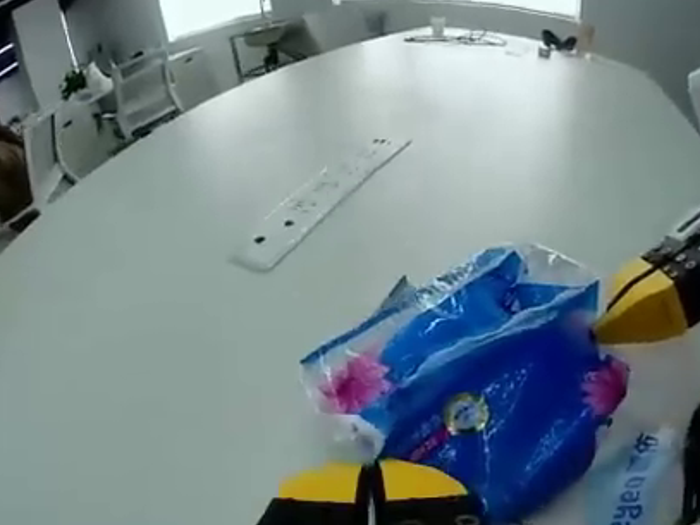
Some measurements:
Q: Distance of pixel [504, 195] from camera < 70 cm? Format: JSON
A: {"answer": true}
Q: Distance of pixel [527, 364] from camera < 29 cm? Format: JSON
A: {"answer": true}
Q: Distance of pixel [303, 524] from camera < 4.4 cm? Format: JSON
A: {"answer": false}
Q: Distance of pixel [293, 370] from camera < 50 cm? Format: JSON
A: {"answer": true}
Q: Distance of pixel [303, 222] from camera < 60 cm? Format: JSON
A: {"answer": true}
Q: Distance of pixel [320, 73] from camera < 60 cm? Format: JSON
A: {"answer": false}
